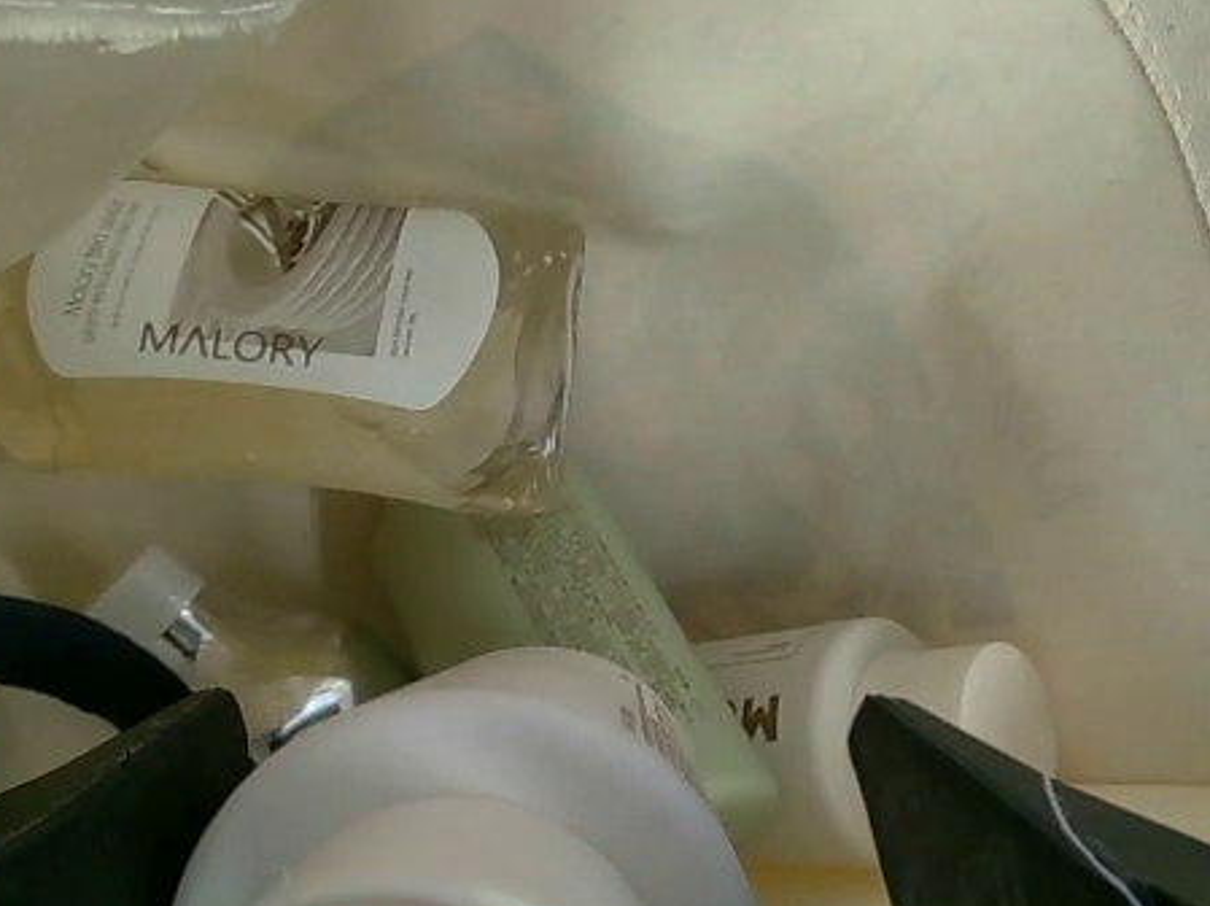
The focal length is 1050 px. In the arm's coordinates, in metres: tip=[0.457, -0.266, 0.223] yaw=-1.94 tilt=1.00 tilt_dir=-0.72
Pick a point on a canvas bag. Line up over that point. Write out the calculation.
Canvas bag: pixel (963, 211)
Spot straight below the gripper: (291, 674)
Offset right in the picture ≈ 0.124 m
Offset up in the picture ≈ 0.110 m
Picture right, in the arm's axes = (cos(yaw), sin(yaw)) = (cos(-1.94), sin(-1.94)) = (-0.361, -0.933)
Picture up, in the arm's axes = (-sin(yaw), cos(yaw)) = (0.933, -0.361)
Move = offset right · picture right + offset up · picture up = 0.124 · (-0.361, -0.933) + 0.110 · (0.933, -0.361) = (0.058, -0.155) m
Goal = tip + move = (0.457, -0.266) + (0.058, -0.155) = (0.515, -0.421) m
Length of the move = √(0.058² + (-0.155)²) = 0.165 m
Already lined up (within 0.02 m)? 0.165 ≥ 0.02, so no
